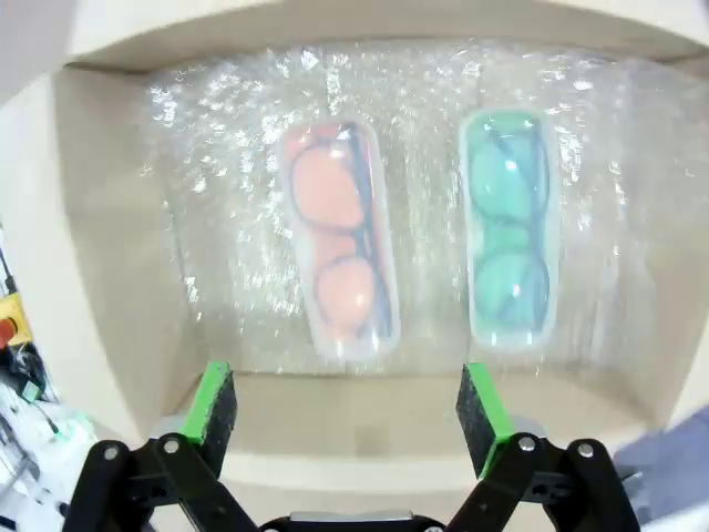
- Give me the range from the camera to the box at (x=105, y=244). Answer in centimeters. Roughly is fine.
- I'd estimate 21 cm.
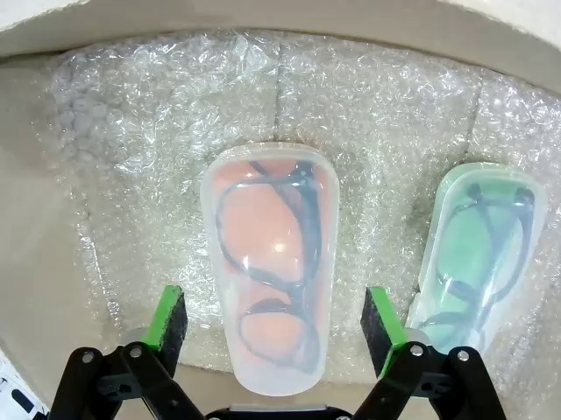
- Give me the range from the camera to the bubble wrap at (x=159, y=131). Answer in centimeters. Roughly is fine.
- I'd estimate 15 cm.
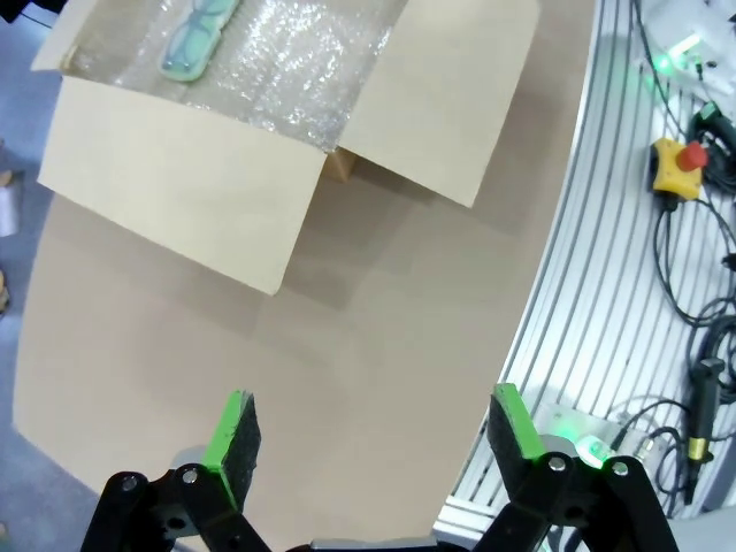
- Give me the range from the camera to the yellow emergency-stop button at (x=682, y=162). Answer in centimeters. Roughly is fine.
- I'd estimate 47 cm.
